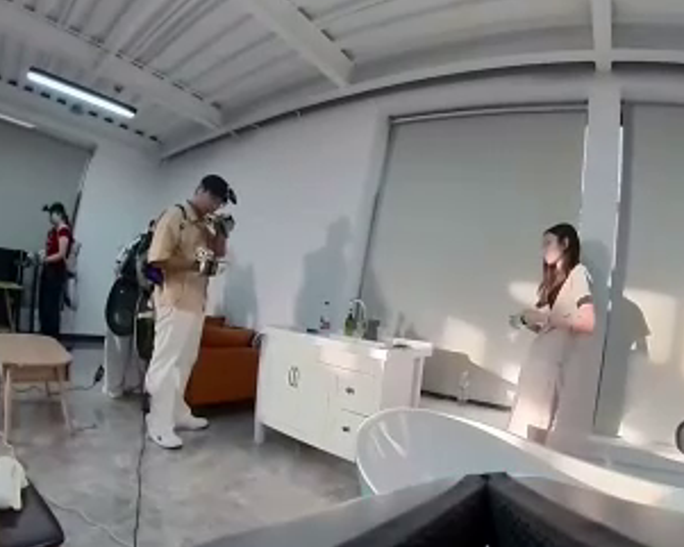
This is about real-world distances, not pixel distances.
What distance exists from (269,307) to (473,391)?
195.3cm

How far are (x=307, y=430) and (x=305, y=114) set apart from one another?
2.82 meters

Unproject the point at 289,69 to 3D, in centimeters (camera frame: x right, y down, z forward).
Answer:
(-56.8, -182.9, 308.1)

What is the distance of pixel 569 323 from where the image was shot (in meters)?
1.23

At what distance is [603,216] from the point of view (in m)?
1.56

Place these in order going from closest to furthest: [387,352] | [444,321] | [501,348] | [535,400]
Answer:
[535,400]
[387,352]
[501,348]
[444,321]

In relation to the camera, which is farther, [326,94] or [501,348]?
[326,94]

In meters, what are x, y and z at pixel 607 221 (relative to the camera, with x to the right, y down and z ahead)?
(1.453, -0.341, 1.534)

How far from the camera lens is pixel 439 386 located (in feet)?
7.26

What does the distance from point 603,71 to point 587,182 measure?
0.82 m

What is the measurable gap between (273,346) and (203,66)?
275.9cm

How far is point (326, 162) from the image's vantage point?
120.81 inches

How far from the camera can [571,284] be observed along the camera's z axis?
1.28 metres

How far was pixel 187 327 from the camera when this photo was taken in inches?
86.97

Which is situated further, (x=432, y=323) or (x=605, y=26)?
(x=432, y=323)

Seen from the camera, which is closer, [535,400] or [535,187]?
[535,400]

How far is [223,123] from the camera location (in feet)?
13.47

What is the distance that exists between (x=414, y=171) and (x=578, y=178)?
1.24 m

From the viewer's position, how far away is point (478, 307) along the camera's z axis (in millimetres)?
2117

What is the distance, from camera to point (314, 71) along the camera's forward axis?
303.5 cm

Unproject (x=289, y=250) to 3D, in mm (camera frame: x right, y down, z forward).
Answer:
(-456, -198, 3167)

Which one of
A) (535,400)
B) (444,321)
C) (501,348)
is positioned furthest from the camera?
(444,321)

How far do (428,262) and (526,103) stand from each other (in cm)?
136.5
